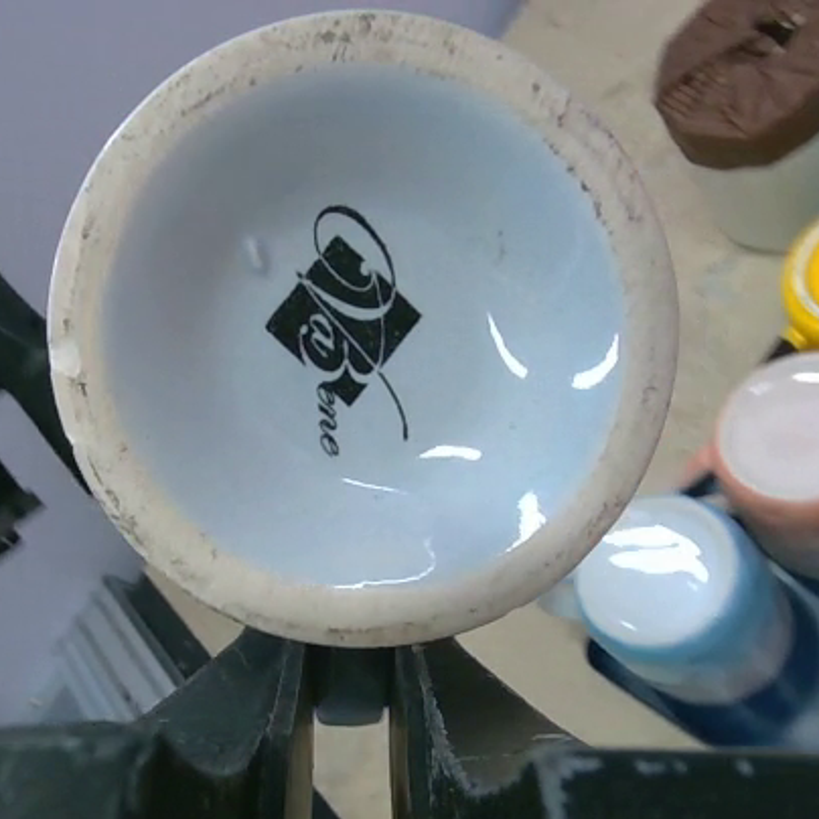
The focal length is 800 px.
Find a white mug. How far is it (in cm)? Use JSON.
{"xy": [361, 294], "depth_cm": 8.9}
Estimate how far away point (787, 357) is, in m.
0.375
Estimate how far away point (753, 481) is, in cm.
35.1
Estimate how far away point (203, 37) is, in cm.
62.7
